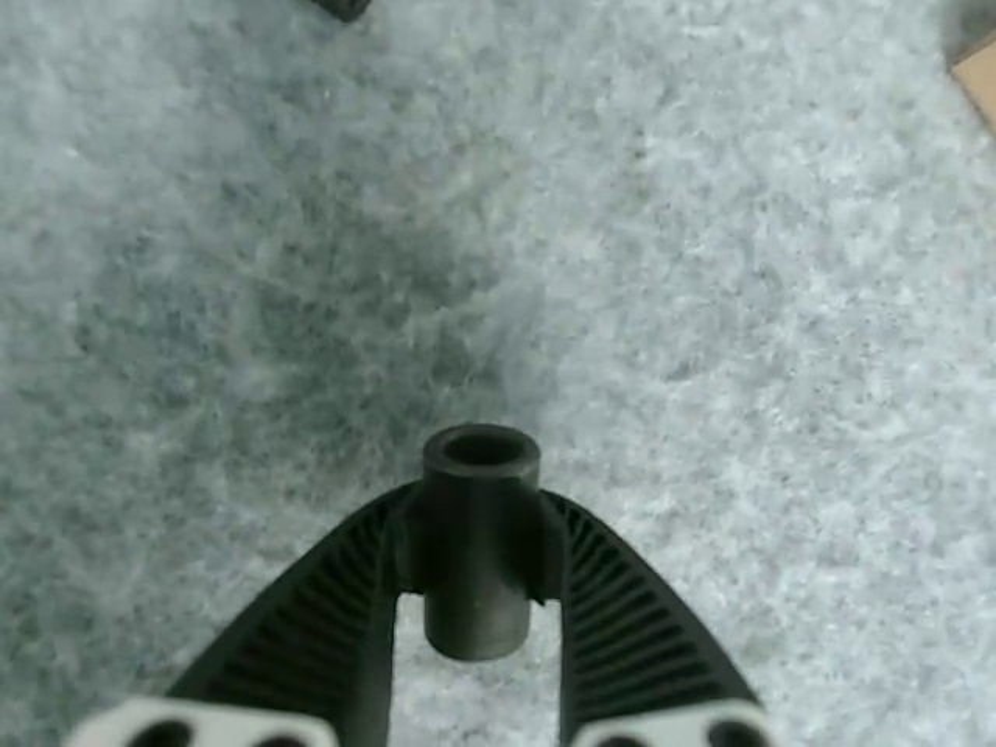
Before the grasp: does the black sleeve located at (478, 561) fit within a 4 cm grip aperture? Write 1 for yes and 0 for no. 1
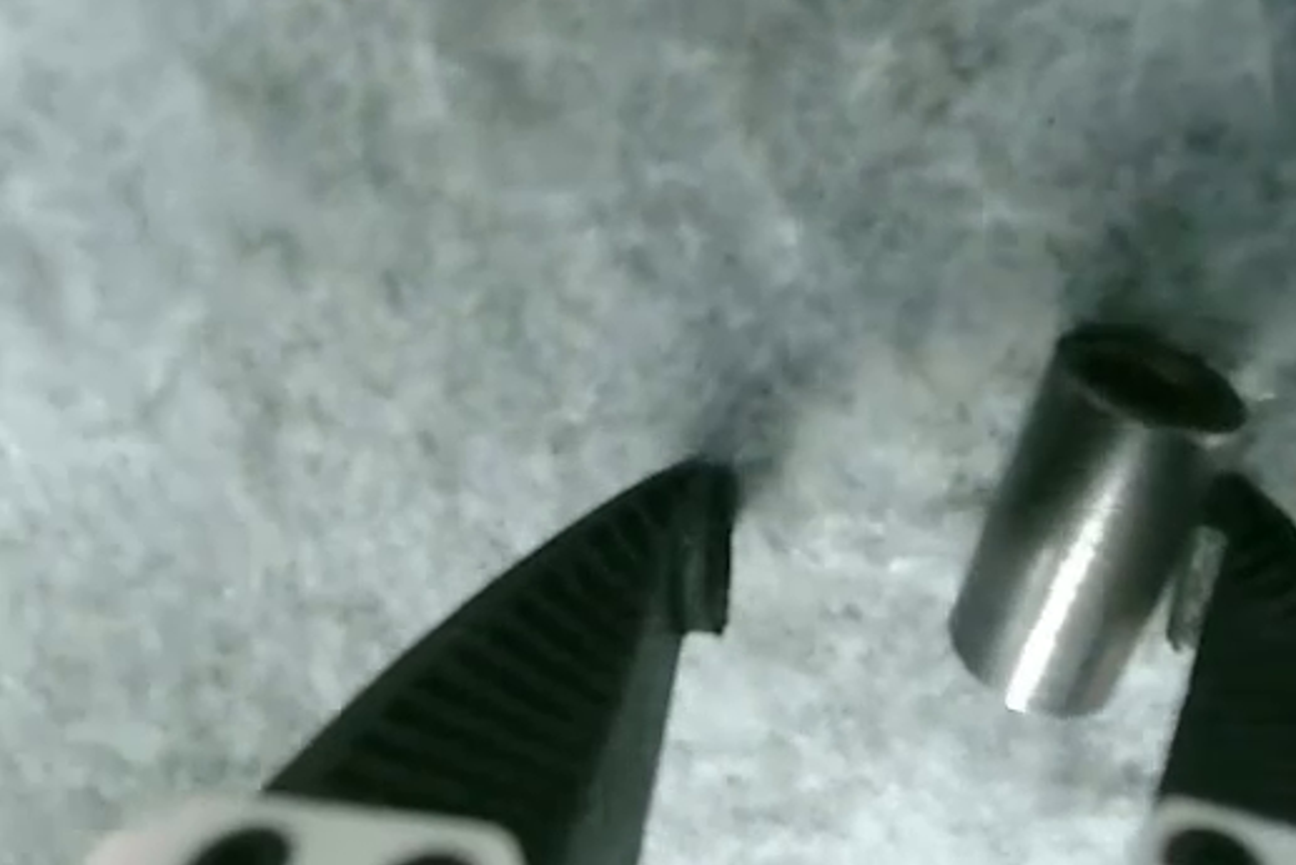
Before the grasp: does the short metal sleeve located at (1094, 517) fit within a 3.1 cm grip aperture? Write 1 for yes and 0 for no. 1
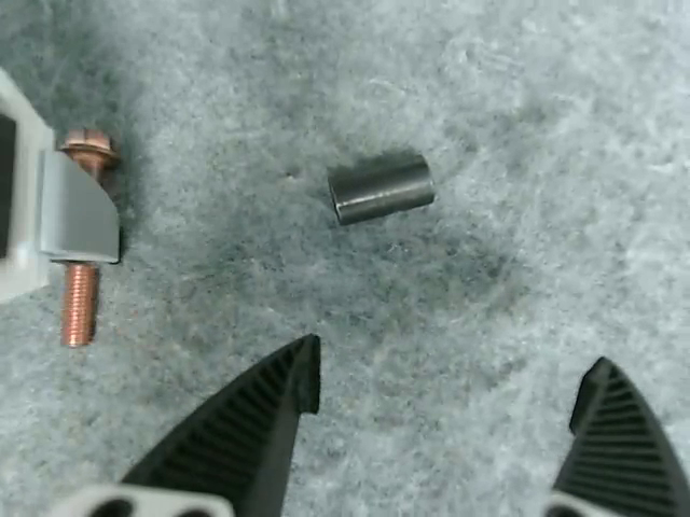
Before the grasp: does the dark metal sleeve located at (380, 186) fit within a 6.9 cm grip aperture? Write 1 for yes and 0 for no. 1
